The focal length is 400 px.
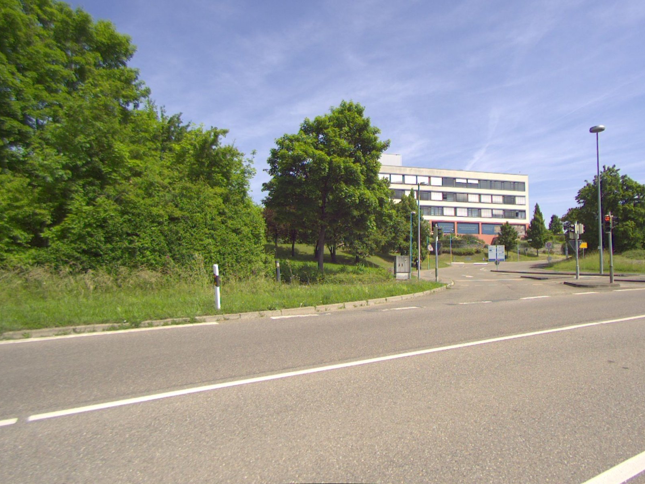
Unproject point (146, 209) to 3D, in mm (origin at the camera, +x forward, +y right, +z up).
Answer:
(14839, -6472, 1156)

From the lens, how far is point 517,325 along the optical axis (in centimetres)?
749

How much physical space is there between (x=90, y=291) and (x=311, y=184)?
39.3 feet

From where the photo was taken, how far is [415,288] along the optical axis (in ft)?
46.6

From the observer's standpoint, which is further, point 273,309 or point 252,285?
point 252,285

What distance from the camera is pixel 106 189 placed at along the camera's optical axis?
49.2ft

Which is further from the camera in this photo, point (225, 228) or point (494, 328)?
point (225, 228)

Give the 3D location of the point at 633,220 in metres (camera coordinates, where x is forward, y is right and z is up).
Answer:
(58.31, 46.68, 3.05)

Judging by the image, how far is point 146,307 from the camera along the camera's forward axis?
8.22m

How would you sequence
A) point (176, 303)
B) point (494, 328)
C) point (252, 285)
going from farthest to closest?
1. point (252, 285)
2. point (176, 303)
3. point (494, 328)

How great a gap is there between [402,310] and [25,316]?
7.48m

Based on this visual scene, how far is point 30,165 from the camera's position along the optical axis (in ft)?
51.7

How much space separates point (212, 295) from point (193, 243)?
6.29 m

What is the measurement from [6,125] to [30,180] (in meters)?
1.96

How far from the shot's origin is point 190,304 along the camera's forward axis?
8.80 meters

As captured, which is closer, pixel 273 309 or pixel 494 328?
pixel 494 328

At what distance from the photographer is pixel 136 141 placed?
1779 cm

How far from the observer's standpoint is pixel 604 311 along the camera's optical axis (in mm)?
9292

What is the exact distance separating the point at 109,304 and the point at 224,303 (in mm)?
2281

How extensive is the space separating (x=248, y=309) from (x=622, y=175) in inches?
2501

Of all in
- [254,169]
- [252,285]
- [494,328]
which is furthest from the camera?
[254,169]

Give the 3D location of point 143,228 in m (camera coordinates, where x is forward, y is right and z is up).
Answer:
(14.71, -6.54, 0.46)

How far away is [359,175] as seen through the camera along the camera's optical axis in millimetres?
20286
